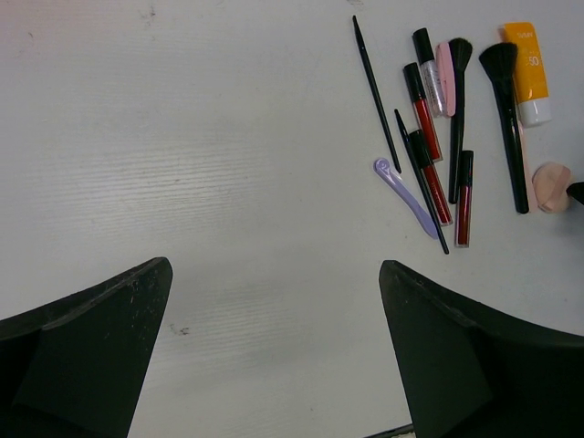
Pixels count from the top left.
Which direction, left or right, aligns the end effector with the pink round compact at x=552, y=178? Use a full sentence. The pink round compact at x=552, y=178 is positioned to the gripper's right.
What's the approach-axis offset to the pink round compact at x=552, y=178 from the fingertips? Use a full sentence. For the fingertips to be even with the pink round compact at x=552, y=178, the arm must advance 22.0 cm.
